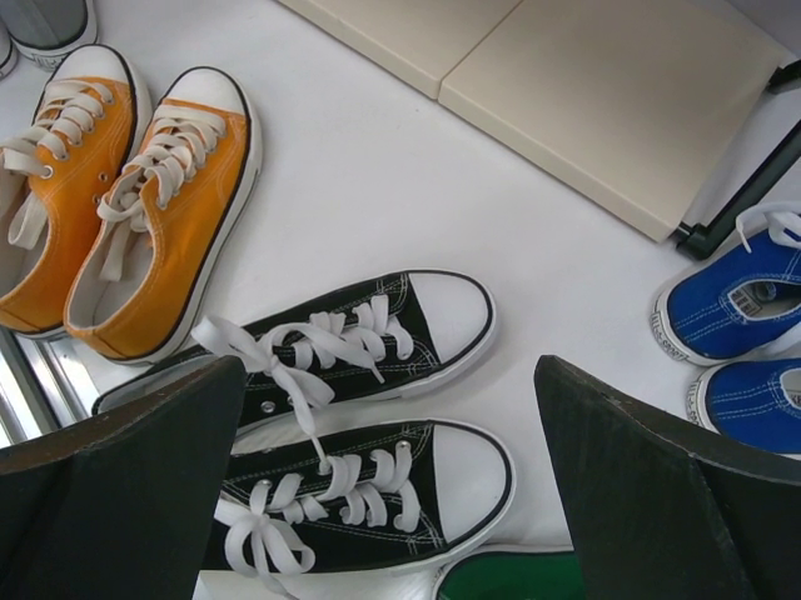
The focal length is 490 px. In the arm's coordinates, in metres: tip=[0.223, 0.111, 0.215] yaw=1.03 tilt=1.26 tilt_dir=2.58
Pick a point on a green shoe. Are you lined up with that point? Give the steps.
Green shoe: pixel (498, 571)
Where the gripper would land if lowered straight down: (370, 437)
Error right in the picture ~ 0.075 m
Error up in the picture ~ -0.075 m
Picture right, in the arm's axes = (cos(yaw), sin(yaw)) = (cos(1.03), sin(1.03)) = (0.515, 0.857)
Picture up, in the arm's axes = (-sin(yaw), cos(yaw)) = (-0.857, 0.515)
Move = error right * picture right + error up * picture up = 0.075 * (0.515, 0.857) + (-0.075) * (-0.857, 0.515) = (0.103, 0.026) m
Goal = tip + move = (0.223, 0.111) + (0.103, 0.026) = (0.326, 0.137) m
Distance to move = sqrt(0.103**2 + 0.026**2) = 0.106 m
Lined up (within 0.02 m)? 0.106 >= 0.02, so no
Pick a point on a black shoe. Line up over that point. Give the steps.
Black shoe: pixel (423, 328)
Where the gripper would land if lowered straight down: (370, 437)
Error right in the picture ~ 0.032 m
Error up in the picture ~ 0.068 m
Picture right, in the arm's axes = (cos(yaw), sin(yaw)) = (cos(1.03), sin(1.03)) = (0.515, 0.857)
Picture up, in the arm's axes = (-sin(yaw), cos(yaw)) = (-0.857, 0.515)
Move = error right * picture right + error up * picture up = 0.032 * (0.515, 0.857) + 0.068 * (-0.857, 0.515) = (-0.042, 0.062) m
Goal = tip + move = (0.223, 0.111) + (-0.042, 0.062) = (0.181, 0.173) m
Distance to move = sqrt((-0.042)**2 + 0.062**2) = 0.075 m
Lined up before moving (within 0.02 m)? 0.075 >= 0.02, so no
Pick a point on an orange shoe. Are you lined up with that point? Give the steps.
Orange shoe: pixel (173, 205)
Where the gripper would land if lowered straight down: (370, 437)
Error right in the picture ~ -0.138 m
Error up in the picture ~ 0.149 m
Picture right, in the arm's axes = (cos(yaw), sin(yaw)) = (cos(1.03), sin(1.03)) = (0.515, 0.857)
Picture up, in the arm's axes = (-sin(yaw), cos(yaw)) = (-0.857, 0.515)
Move = error right * picture right + error up * picture up = -0.138 * (0.515, 0.857) + 0.149 * (-0.857, 0.515) = (-0.199, -0.042) m
Goal = tip + move = (0.223, 0.111) + (-0.199, -0.042) = (0.024, 0.069) m
Distance to move = sqrt((-0.199)**2 + (-0.042)**2) = 0.203 m
Lined up (within 0.02 m)? 0.203 >= 0.02, so no
